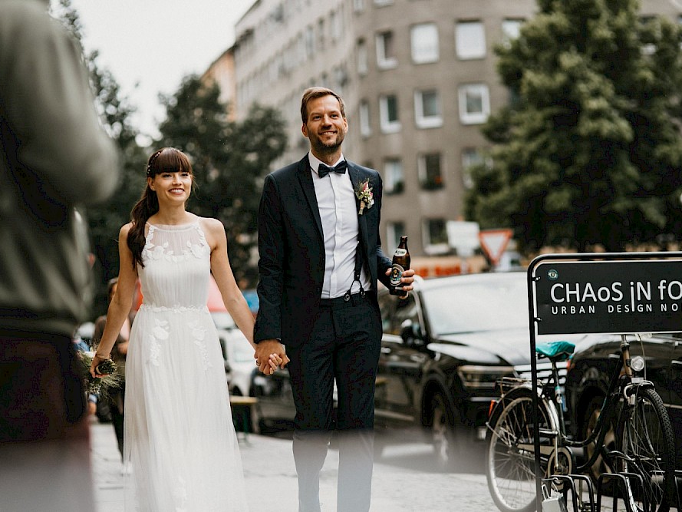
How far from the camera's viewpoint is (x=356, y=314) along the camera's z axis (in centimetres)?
544

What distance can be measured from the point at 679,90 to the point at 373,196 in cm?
3822

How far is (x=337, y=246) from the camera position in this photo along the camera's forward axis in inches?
218

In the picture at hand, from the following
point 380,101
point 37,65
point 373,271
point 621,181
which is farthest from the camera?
point 380,101

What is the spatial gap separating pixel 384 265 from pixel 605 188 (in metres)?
36.3

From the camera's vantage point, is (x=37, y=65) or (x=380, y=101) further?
(x=380, y=101)

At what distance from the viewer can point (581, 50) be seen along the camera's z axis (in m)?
42.1

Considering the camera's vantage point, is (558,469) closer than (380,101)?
Yes

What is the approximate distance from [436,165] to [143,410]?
52.1m

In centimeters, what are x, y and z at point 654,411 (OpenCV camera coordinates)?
(159, 79, 596)

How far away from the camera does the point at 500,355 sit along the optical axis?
388 inches

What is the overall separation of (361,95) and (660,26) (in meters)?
20.3

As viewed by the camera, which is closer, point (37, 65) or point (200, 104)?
point (37, 65)

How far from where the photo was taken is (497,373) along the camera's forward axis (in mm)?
9796

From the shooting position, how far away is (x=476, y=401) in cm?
985

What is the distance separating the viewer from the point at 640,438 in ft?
19.8

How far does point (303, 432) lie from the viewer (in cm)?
544

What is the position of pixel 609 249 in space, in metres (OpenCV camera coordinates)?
(9.46, -0.22, 41.40)

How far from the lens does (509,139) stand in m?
47.4

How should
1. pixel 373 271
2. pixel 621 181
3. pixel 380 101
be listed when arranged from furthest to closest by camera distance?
pixel 380 101 > pixel 621 181 > pixel 373 271

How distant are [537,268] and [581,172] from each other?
36.2 meters

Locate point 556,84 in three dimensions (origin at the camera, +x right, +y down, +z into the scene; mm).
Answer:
(7562, -6002, 41230)

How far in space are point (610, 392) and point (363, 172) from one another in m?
1.91
